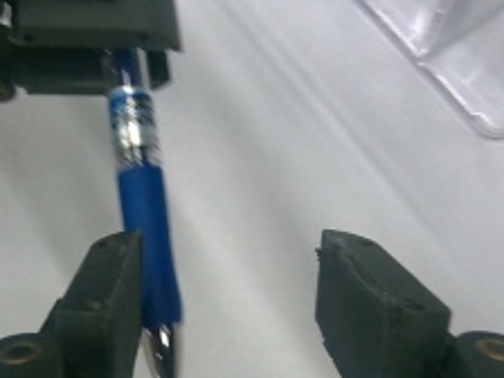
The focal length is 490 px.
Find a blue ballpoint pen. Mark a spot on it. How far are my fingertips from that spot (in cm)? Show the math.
Where the fingertips would meet: at (226, 268), depth ≈ 11.2 cm
Blue ballpoint pen: at (131, 100), depth ≈ 12.6 cm
Ahead = object depth - fingertip depth = 12.6 - 11.2 = 1.4 cm
Right of the fingertips ≈ -2.3 cm
Down from the fingertips ≈ -4.3 cm
Straight-line distance = sqrt(ahead^2 + right^2 + down^2) = sqrt(1.4^2 + (-2.3)^2 + (-4.3)^2) = 5.1 cm
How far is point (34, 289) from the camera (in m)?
0.21
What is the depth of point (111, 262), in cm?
8.7
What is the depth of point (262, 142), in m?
0.20
